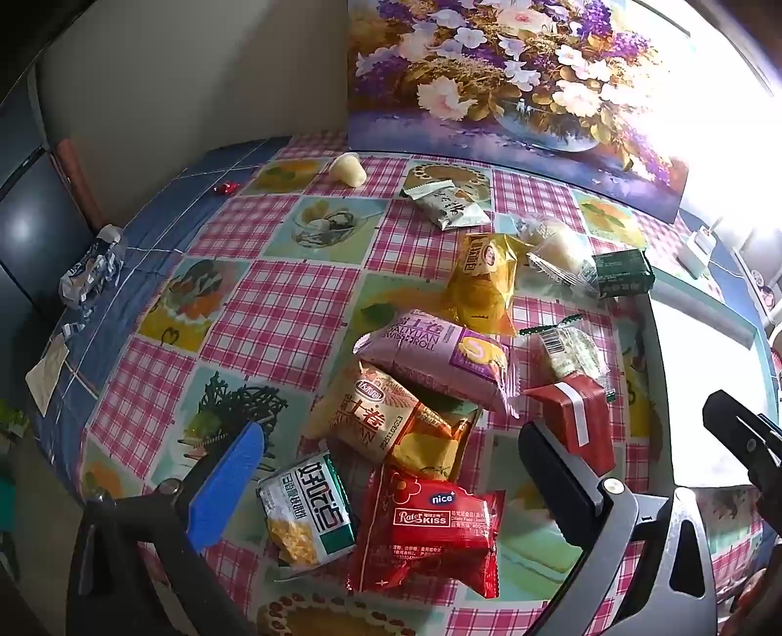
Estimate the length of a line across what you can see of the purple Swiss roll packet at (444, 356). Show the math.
Real span ≈ 4.4 cm
Endpoints: (432, 389), (456, 325)
Span in pixels = √((456 − 432)² + (389 − 325)²) = 68 px
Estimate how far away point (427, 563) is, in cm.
11.7
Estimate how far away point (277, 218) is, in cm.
33.3
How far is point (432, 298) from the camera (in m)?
0.25
